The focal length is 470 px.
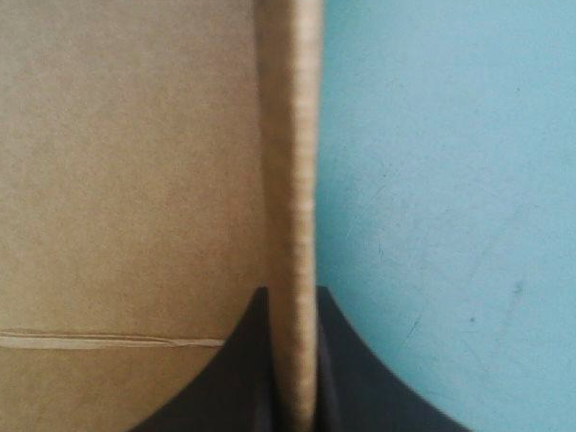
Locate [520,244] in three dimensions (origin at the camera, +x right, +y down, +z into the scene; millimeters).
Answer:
(162, 20, 334)

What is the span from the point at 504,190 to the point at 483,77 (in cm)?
8.7

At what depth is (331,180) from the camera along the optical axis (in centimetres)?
35.5

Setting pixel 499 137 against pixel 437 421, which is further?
pixel 499 137

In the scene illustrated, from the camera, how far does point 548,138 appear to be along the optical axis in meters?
0.34

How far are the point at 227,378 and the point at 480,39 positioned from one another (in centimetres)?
35.8

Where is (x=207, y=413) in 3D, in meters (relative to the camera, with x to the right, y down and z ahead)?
(-0.011, 0.028, 0.069)

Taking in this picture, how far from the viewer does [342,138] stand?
35.9 cm

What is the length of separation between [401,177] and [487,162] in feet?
0.20

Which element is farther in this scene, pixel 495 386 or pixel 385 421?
pixel 495 386

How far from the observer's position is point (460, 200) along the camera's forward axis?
13.49 inches

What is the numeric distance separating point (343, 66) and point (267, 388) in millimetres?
327

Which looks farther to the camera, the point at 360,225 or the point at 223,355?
the point at 360,225

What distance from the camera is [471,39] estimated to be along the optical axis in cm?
35.9

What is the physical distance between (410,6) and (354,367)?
354mm

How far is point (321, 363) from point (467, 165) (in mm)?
296

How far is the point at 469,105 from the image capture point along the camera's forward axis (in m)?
0.35

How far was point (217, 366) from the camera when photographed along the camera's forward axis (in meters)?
0.08

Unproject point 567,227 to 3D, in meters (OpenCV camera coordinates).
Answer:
(0.194, 0.008, 0.333)

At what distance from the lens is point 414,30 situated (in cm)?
36.5

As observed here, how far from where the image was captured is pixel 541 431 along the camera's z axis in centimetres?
31.4
